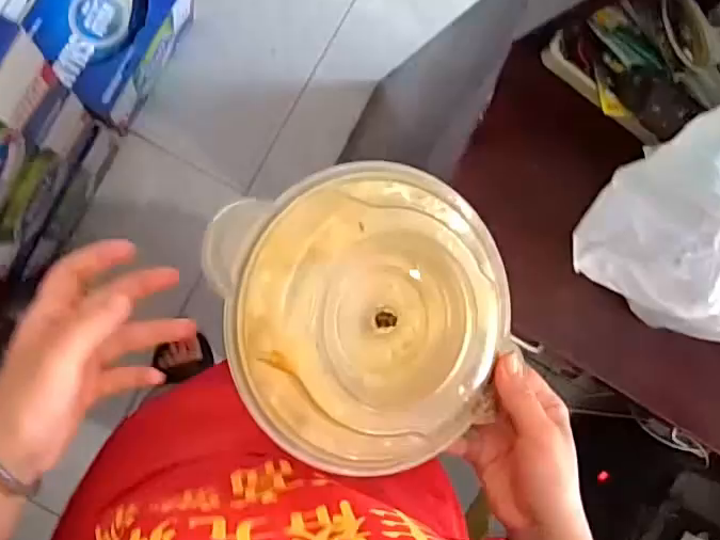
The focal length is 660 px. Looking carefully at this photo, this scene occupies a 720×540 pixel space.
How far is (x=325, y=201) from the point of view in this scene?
352mm

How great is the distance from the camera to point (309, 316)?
1.099ft

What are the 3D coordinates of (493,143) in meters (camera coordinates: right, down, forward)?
(0.134, -0.123, 0.631)

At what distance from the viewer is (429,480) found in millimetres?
545

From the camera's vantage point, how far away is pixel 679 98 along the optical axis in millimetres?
569

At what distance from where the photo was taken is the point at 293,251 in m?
0.34

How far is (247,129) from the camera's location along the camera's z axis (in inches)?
50.54

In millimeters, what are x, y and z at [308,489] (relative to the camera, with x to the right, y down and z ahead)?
(-28, 132, 377)

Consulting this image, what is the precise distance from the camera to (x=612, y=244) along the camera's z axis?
51.2 centimetres

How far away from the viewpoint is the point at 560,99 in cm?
64.1

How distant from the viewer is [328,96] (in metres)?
1.33
